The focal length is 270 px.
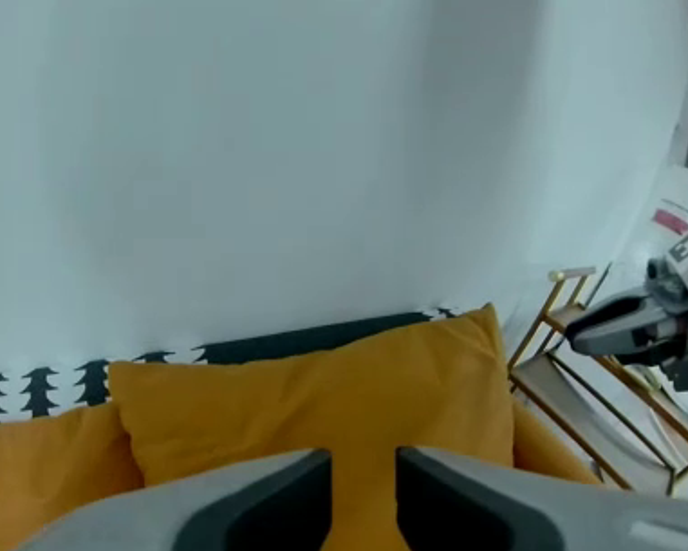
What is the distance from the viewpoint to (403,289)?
0.433 meters

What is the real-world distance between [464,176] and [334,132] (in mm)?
215

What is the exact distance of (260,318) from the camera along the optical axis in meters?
0.327

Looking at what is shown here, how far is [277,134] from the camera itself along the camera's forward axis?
242 millimetres

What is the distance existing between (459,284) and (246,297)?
39.5cm

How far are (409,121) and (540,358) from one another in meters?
0.924

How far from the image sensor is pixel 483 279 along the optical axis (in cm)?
54.7

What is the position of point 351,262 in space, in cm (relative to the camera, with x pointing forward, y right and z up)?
(35.6, 0.9, 1.7)

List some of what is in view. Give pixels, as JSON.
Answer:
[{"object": "cushion", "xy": [329, 398]}]

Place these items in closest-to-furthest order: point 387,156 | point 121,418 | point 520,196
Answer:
point 121,418, point 387,156, point 520,196

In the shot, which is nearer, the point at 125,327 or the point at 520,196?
the point at 125,327

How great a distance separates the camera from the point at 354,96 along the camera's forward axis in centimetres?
25.6

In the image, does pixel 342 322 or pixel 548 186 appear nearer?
pixel 342 322

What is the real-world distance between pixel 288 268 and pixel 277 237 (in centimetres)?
4.0

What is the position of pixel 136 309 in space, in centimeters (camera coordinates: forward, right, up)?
(24.4, -21.2, -2.8)

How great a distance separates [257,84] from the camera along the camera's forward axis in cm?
21.3

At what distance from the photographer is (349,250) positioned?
34.5cm

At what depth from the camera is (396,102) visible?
278mm
